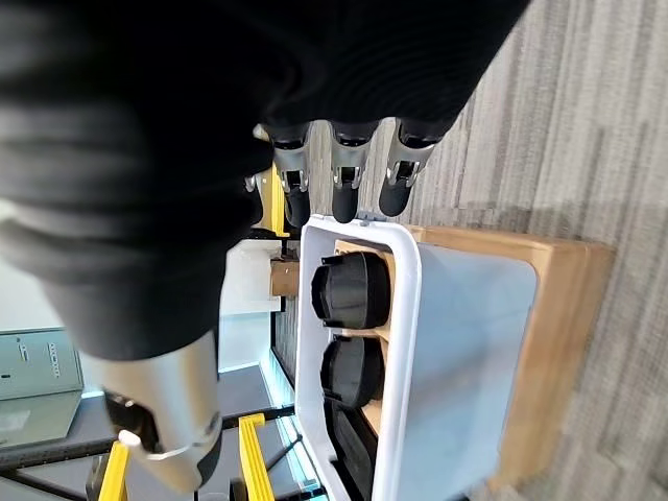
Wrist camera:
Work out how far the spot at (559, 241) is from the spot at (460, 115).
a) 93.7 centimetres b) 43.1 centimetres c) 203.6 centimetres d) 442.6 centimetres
b

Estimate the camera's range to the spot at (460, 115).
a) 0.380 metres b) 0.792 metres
b

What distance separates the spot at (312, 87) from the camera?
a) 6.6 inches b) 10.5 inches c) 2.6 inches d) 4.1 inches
c

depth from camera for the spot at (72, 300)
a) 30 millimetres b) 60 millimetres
b

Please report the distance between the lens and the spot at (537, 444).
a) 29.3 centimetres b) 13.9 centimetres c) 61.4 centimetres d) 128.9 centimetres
c

